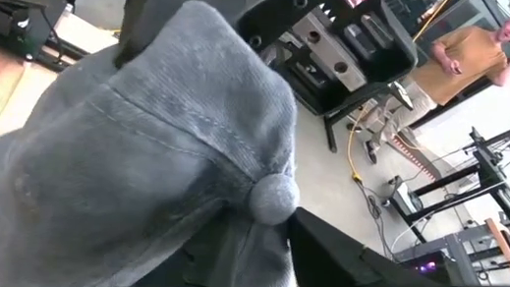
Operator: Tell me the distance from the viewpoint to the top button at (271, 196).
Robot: Around 3.4 in.
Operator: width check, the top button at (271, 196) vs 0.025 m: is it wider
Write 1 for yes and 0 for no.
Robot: 0
